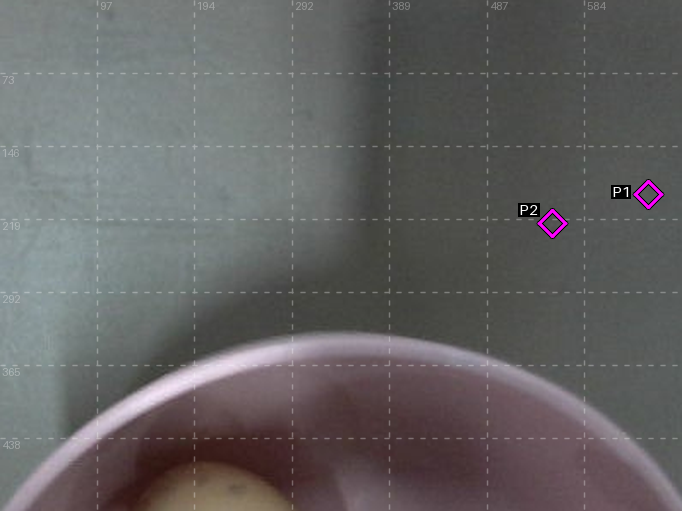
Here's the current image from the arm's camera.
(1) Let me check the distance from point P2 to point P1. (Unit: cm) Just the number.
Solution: 2.2
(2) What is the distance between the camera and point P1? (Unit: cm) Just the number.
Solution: 18.2
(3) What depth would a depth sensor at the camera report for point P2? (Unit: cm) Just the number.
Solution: 18.0
